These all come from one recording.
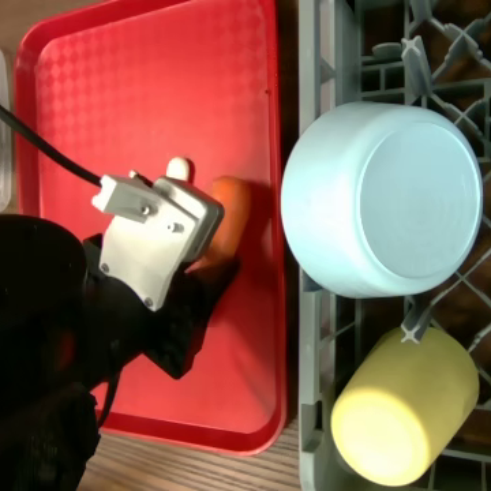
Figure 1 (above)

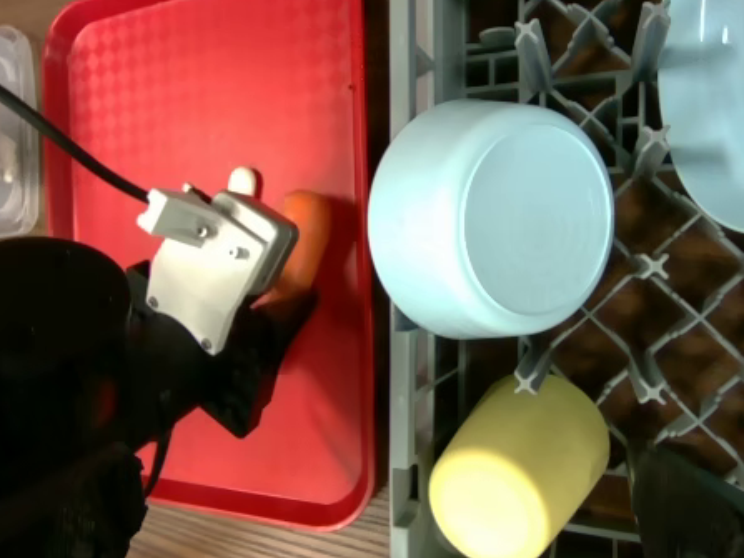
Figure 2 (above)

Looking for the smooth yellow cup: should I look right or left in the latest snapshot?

Right

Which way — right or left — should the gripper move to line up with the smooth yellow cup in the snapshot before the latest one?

Right

